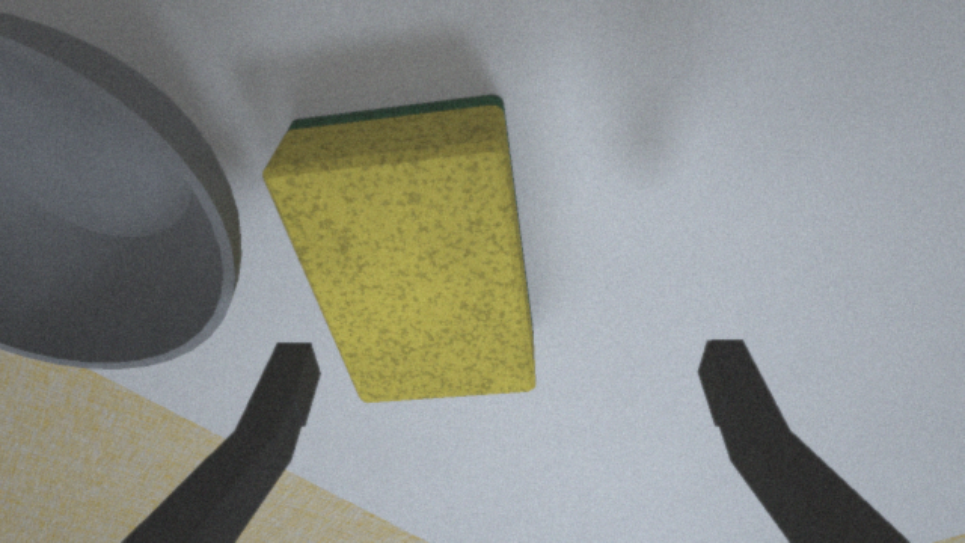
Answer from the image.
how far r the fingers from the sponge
3.9cm
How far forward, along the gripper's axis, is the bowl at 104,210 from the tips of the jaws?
5.0cm
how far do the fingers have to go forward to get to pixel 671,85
5.3cm
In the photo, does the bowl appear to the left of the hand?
yes
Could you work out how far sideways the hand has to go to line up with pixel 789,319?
right by 10.4cm
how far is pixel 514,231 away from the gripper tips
3.4cm
